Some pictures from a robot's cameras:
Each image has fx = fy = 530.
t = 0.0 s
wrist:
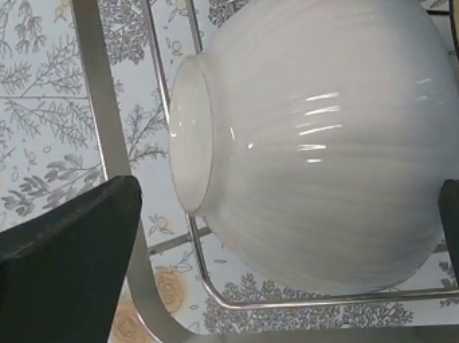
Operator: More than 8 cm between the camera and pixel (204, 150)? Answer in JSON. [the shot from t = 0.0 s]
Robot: {"result": true}
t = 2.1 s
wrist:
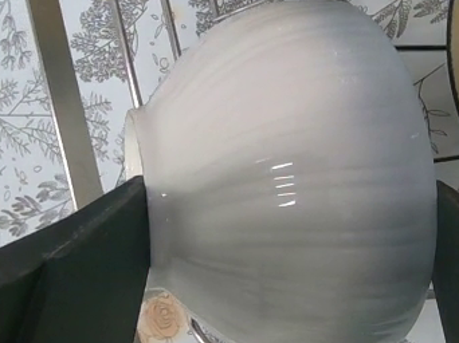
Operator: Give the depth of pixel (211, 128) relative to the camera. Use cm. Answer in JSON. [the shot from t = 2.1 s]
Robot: {"result_cm": 13.2}
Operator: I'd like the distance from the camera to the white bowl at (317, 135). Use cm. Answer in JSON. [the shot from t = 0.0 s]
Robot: {"result_cm": 14.5}
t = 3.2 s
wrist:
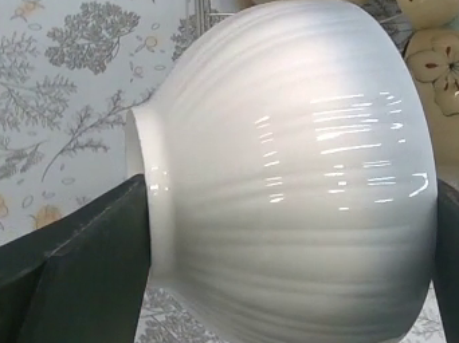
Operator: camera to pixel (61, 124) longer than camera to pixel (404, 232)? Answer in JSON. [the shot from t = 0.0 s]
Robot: {"result": true}
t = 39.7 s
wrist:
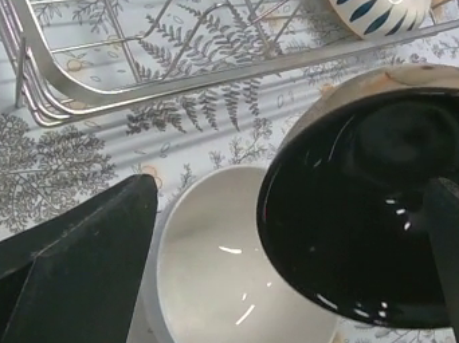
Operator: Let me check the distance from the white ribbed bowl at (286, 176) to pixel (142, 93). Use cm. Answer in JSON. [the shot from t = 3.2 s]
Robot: {"result_cm": 31.0}
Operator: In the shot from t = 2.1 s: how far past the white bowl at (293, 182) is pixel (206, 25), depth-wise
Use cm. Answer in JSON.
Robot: {"result_cm": 16.1}
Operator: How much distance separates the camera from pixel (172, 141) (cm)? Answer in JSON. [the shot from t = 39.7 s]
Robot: {"result_cm": 35.1}
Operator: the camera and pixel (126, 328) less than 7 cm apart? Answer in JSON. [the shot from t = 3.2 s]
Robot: {"result": false}
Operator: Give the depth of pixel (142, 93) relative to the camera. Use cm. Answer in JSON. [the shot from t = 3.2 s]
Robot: {"result_cm": 41.9}
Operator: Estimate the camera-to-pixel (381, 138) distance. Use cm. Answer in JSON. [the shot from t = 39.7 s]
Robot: {"result_cm": 19.0}
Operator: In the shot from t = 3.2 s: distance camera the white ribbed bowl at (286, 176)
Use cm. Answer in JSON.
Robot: {"result_cm": 12.6}
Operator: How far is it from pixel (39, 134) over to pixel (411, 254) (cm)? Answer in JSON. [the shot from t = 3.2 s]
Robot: {"result_cm": 33.9}
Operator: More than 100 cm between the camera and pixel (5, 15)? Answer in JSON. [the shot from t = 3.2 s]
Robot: {"result": false}
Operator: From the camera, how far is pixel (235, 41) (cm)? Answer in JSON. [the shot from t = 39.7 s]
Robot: {"result_cm": 40.2}
